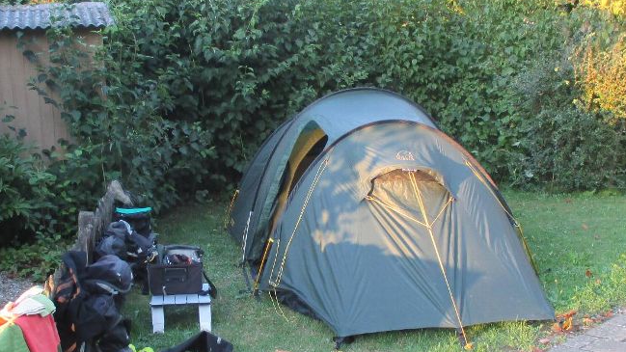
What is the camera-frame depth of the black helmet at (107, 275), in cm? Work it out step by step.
Edge pixels: (82, 275), (133, 275)
Real span across the view ≈ 32.4 cm
Apparent span = 133 − 82 = 51 px
Focal length ≈ 810 px
Distance from the camera = focal length × real span / apparent span = 810 × 32.4 / 51 = 514.6 cm
